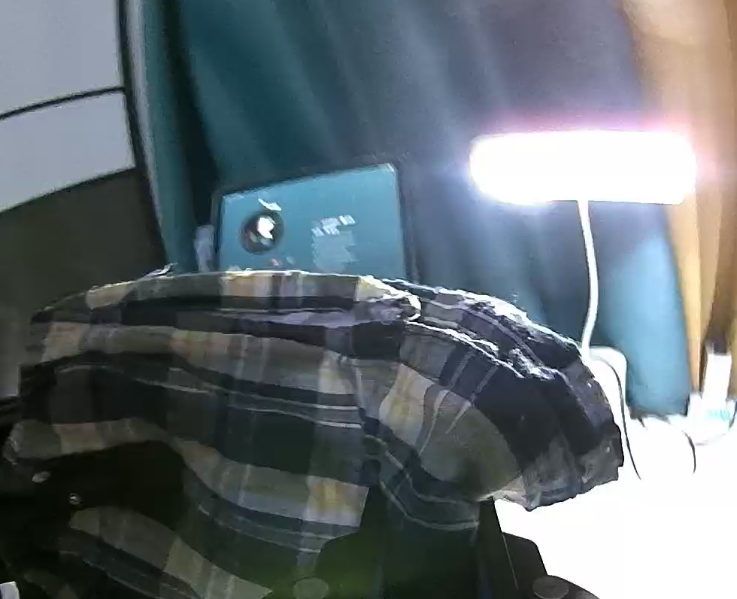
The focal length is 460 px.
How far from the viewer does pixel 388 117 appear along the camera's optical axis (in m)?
0.518

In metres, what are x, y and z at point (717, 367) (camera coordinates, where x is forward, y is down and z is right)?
(0.379, 0.056, 0.359)

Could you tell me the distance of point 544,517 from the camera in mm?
332

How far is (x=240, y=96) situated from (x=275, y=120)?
7.1cm

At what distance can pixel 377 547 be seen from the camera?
85 millimetres

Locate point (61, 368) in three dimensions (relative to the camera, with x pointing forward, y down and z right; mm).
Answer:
(141, 19, -113)

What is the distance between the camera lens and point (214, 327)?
0.449 ft

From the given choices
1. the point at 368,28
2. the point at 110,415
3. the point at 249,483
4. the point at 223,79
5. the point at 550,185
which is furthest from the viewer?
the point at 223,79

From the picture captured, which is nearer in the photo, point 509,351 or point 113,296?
point 509,351

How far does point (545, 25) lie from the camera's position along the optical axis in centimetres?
32.7

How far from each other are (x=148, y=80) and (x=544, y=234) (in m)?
0.530

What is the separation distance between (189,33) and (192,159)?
197 mm

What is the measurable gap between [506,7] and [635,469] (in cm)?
44.7

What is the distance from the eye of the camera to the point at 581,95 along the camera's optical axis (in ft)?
1.082

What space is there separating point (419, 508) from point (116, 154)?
2.193ft

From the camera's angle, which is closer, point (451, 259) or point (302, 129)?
point (451, 259)

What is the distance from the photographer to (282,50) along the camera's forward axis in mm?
567

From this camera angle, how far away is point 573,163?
0.968 feet

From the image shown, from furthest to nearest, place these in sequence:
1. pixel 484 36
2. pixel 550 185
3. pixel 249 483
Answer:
pixel 484 36 > pixel 550 185 > pixel 249 483

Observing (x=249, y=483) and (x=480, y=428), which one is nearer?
(x=480, y=428)

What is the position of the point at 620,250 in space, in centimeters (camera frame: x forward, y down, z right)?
(37.1, -5.2, 22.1)

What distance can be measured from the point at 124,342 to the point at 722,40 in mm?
481

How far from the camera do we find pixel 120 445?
0.448 ft
